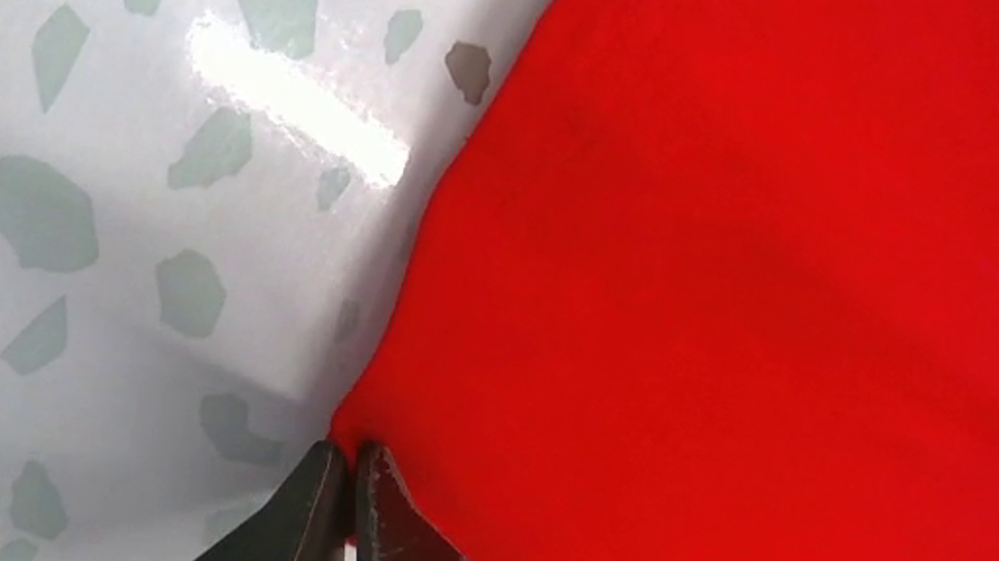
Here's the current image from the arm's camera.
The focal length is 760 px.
Looking at this frame, how far are the fingertips from the red cloth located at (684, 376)? Tell me briefly.
Distance from the fingertips to the red cloth: 3.1 inches.
